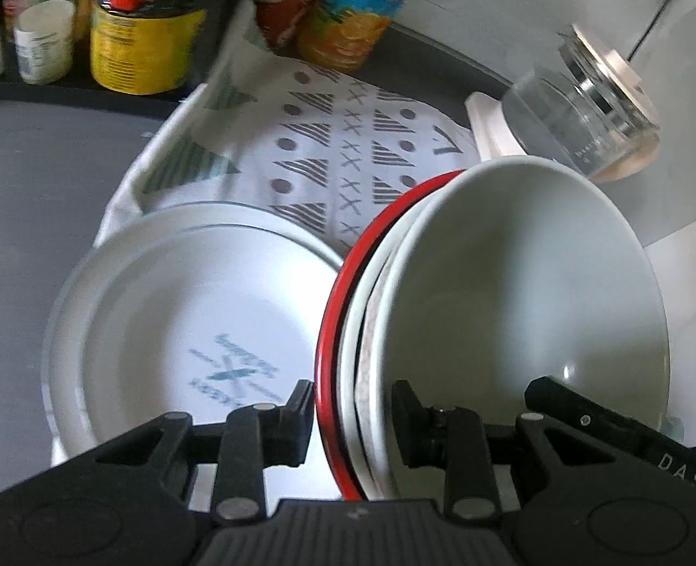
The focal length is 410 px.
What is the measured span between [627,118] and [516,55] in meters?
0.188

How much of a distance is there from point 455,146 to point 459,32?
159 millimetres

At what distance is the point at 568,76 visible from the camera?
0.334 meters

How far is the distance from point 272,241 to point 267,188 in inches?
2.93

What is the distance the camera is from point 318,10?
332 mm

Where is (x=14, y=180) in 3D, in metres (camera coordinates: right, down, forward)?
(-0.256, -0.081, 0.229)

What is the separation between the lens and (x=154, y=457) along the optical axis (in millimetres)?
71

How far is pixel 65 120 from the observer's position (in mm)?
258

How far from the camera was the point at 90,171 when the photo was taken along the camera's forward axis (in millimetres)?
259

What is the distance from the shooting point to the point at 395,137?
0.394 metres

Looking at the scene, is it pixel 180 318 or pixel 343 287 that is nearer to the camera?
pixel 343 287

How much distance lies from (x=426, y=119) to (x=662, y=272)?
2.888 feet

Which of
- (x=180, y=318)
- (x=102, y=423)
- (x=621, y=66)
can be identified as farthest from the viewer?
(x=621, y=66)

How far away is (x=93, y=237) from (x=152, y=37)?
146 mm

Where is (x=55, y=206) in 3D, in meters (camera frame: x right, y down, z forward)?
(-0.216, -0.058, 0.241)

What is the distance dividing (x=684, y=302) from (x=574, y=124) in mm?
781

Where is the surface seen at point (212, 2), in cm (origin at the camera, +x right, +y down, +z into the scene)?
(-9.2, -19.1, 21.8)

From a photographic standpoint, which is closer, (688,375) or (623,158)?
(623,158)

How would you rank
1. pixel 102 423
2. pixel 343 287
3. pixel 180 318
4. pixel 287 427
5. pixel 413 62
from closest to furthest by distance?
pixel 287 427, pixel 343 287, pixel 102 423, pixel 180 318, pixel 413 62

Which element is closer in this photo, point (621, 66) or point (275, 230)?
point (275, 230)

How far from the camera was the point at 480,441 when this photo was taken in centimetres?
8.1

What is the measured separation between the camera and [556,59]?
0.347 meters

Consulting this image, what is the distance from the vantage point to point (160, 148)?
0.259 meters
